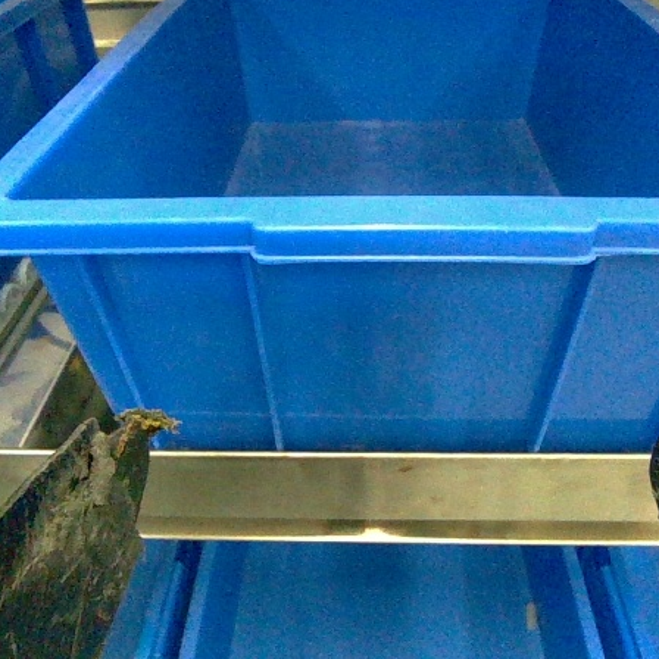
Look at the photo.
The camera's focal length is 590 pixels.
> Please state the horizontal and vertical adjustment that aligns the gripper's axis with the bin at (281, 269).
Left 3.5 centimeters, down 2.8 centimeters.
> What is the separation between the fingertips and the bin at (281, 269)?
13.3 centimeters.
